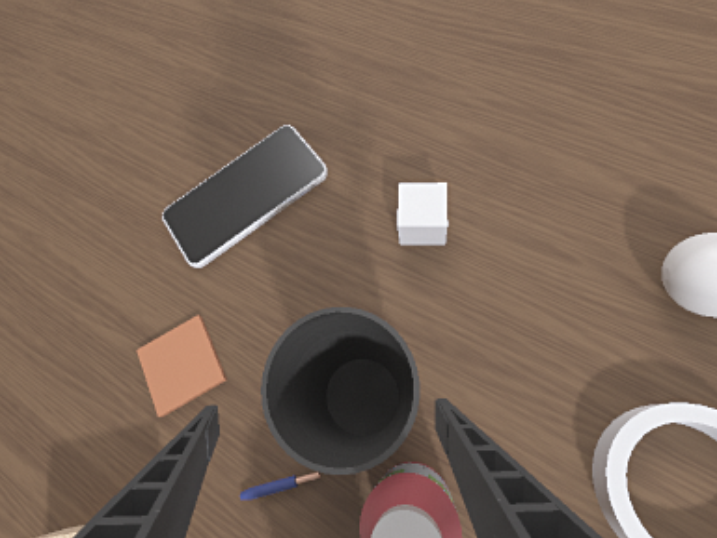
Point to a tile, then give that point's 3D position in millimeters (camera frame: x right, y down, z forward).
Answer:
(181, 365), at (-142, 77, 351)

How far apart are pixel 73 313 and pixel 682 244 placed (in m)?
0.473

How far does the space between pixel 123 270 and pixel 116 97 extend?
0.678 ft

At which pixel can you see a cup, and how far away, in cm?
(339, 390), 33.1 cm

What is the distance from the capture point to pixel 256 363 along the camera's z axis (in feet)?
1.145

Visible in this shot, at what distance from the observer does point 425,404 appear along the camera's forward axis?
324mm

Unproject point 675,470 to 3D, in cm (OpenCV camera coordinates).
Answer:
(19.3, 12.4, 29.4)

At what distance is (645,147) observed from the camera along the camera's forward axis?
0.364 metres

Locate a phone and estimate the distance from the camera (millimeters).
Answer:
[243, 196], 391 millimeters

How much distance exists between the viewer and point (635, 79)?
15.12 inches

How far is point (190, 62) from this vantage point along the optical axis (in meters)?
0.464

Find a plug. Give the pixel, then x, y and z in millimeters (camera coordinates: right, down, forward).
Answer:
[276,486], at (-58, 151, 312)

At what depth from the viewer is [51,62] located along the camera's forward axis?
1.628 ft

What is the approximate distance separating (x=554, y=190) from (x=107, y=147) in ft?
1.398

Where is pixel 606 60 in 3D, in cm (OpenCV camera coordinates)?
(21.1, -18.0, 39.4)

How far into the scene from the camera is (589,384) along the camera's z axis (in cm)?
31.5

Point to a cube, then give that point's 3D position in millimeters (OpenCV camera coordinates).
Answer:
(423,213), at (47, -41, 332)

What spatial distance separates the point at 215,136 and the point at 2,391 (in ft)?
0.965

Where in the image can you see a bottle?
[410,522]

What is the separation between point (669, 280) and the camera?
11.90 inches
